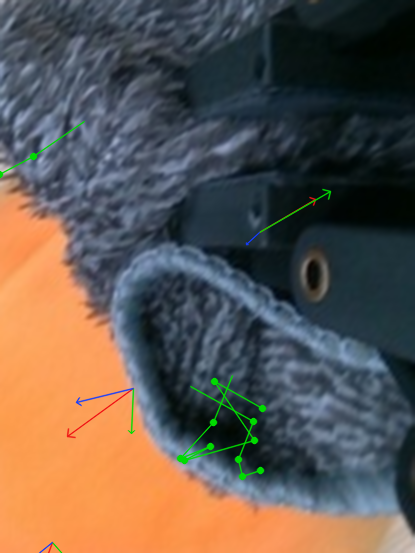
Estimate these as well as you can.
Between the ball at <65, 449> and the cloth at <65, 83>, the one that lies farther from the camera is the ball.
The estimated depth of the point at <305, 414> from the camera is 3.8 in.
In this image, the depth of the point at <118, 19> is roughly 4.0 in.
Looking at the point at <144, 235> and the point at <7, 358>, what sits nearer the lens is the point at <144, 235>.
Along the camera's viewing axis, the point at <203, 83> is 3.4 in out.
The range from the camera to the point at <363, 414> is 3.6 in.
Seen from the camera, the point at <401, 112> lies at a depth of 3.2 in.
